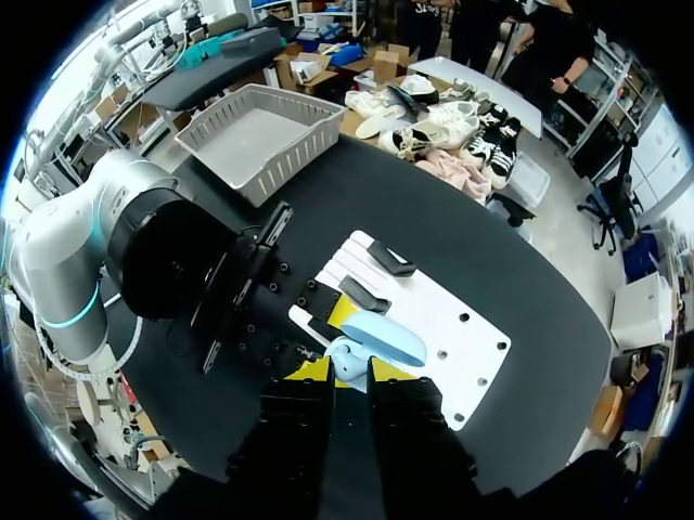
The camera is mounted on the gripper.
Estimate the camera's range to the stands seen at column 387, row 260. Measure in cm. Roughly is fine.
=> 30 cm.
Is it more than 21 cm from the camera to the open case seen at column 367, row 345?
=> No.
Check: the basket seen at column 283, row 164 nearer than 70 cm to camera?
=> Yes.
